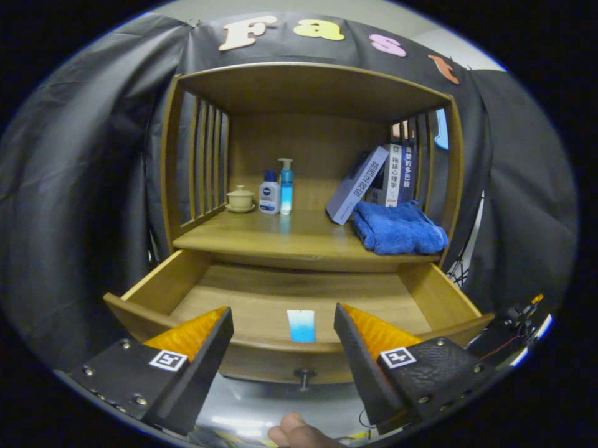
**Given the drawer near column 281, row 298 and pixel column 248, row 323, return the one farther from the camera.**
drawer near column 281, row 298

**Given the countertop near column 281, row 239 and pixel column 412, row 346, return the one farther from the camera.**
countertop near column 281, row 239

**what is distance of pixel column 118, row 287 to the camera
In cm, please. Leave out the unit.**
51.7

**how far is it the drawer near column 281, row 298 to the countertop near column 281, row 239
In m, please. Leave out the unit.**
0.136

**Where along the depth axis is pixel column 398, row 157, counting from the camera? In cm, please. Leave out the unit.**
45.3

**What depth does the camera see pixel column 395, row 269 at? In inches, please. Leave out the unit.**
19.1

